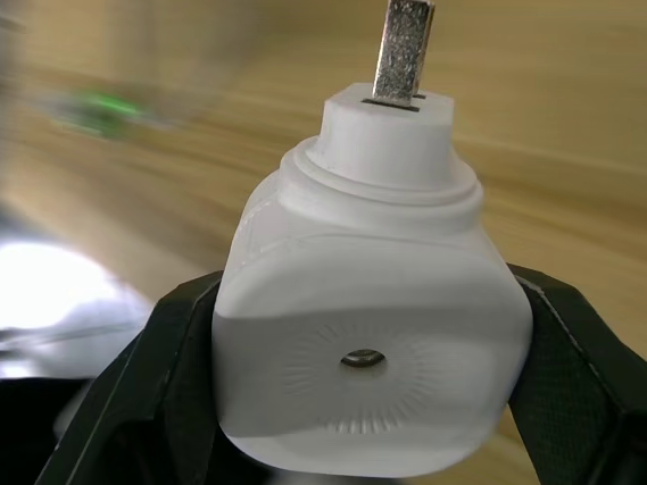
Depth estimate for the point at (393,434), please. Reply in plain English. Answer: The picture puts the point at (393,434) at a depth of 9 centimetres.
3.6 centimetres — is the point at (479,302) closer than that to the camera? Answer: no
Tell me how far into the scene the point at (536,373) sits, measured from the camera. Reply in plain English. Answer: From the lens, the point at (536,373) is about 8 centimetres away.
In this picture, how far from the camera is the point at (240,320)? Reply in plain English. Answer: Seen from the camera, the point at (240,320) lies at a depth of 7 centimetres.
